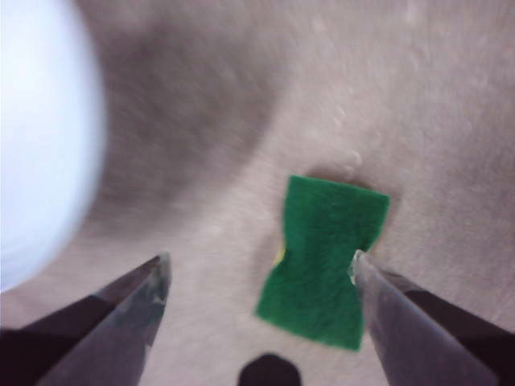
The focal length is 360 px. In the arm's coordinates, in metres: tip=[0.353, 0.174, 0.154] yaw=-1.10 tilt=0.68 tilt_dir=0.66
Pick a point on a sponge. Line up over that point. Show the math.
Sponge: at (323, 259)
Going straight down, the gripper lands at: (286, 279)
Gap right in the picture ≈ 0.023 m
Gap up in the picture ≈ 0.013 m
Picture right, in the arm's axes = (cos(yaw), sin(yaw)) = (cos(-1.10), sin(-1.10)) = (0.454, -0.891)
Picture up, in the arm's axes = (-sin(yaw), cos(yaw)) = (0.891, 0.454)
Move = gap right * picture right + gap up * picture up = 0.023 * (0.454, -0.891) + 0.013 * (0.891, 0.454) = (0.022, -0.015) m
New position = tip + move = (0.353, 0.174) + (0.022, -0.015) = (0.375, 0.159) m
Length of the move = sqrt(0.022^2 + (-0.015)^2) = 0.027 m
Lined up to begin with (within 0.02 m)? 0.027 >= 0.02, so no
